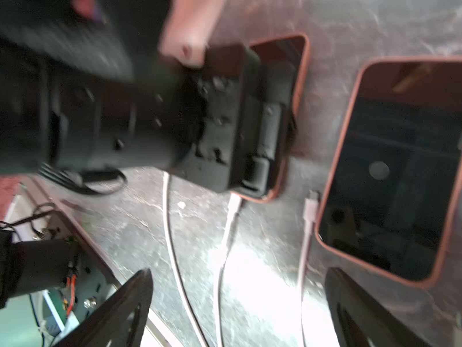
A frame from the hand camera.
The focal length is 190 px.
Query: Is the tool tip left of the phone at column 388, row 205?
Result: yes
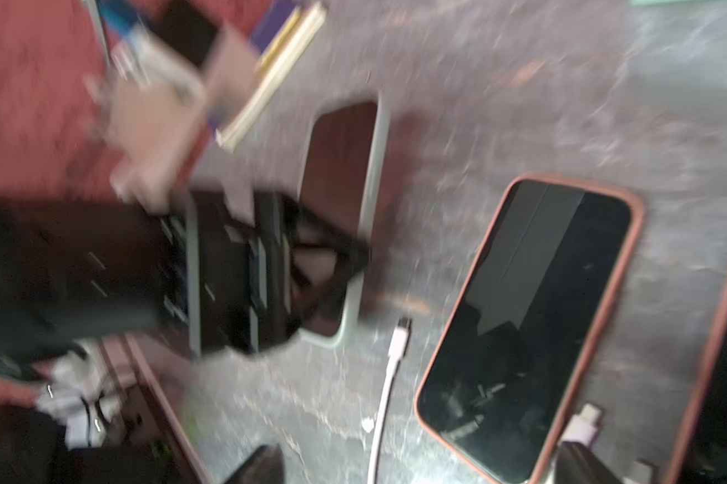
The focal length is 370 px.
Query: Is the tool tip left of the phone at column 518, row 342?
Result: yes
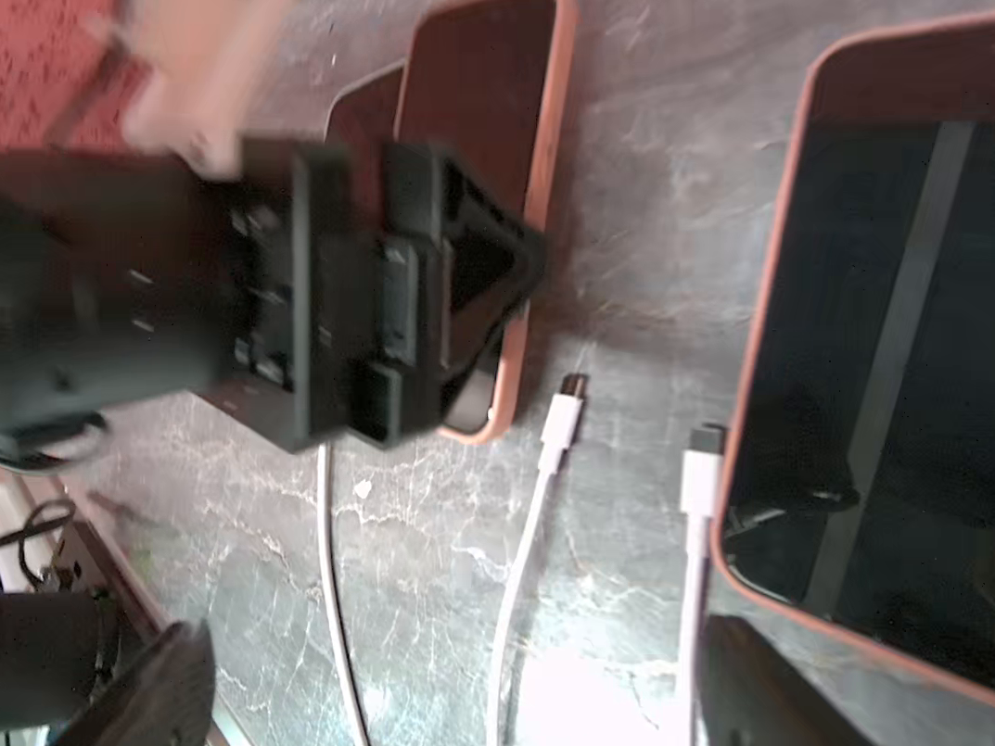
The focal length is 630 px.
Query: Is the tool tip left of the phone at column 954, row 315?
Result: yes
